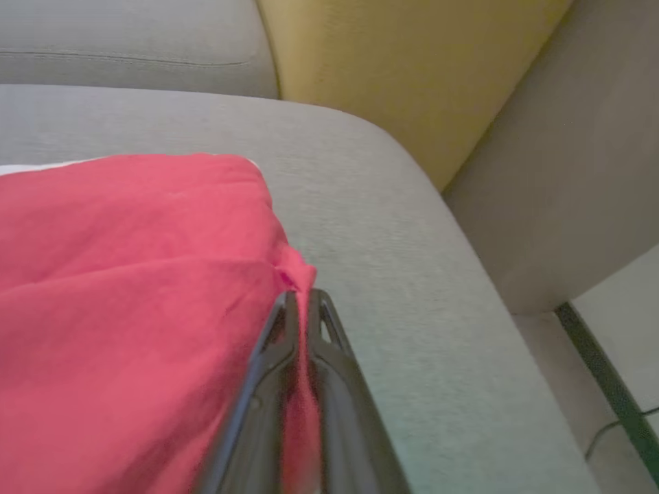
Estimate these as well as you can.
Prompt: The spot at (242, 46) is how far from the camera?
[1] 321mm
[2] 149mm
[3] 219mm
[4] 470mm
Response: 4

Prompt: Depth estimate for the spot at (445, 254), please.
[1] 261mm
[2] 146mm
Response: 1

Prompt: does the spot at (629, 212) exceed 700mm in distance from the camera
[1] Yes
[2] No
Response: 2

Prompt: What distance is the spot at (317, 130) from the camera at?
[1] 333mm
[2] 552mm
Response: 1

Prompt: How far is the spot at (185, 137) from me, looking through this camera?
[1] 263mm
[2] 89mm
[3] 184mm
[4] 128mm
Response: 1

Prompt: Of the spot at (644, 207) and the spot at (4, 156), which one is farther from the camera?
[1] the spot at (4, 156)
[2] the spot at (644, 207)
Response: 2

